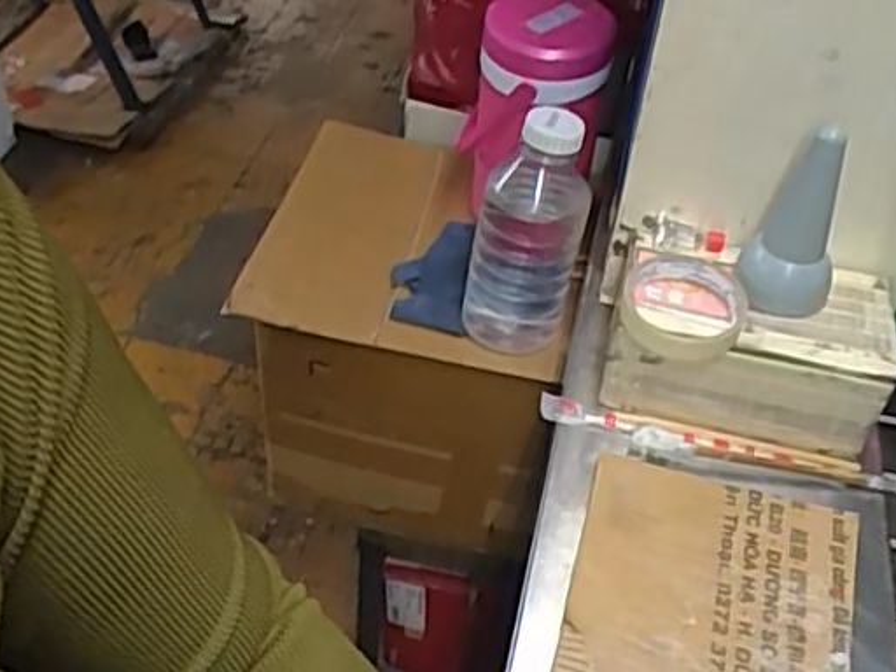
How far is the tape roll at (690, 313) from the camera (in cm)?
71.4
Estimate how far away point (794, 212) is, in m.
0.67
